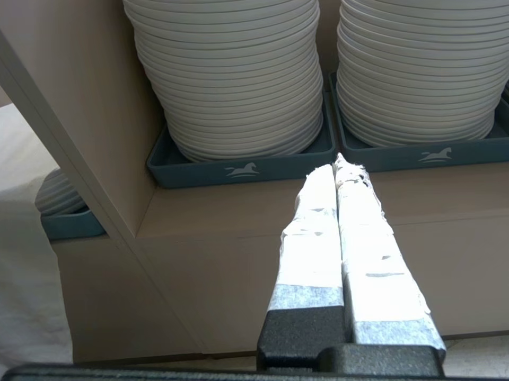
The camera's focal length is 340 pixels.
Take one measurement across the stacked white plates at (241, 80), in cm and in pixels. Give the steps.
True span ≈ 21.4 cm
Opposite edges: (150, 80), (322, 80)
Span in the image = 322 − 150 = 172 px
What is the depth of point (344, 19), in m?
0.408
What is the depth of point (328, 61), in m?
0.579
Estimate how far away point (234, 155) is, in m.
0.433
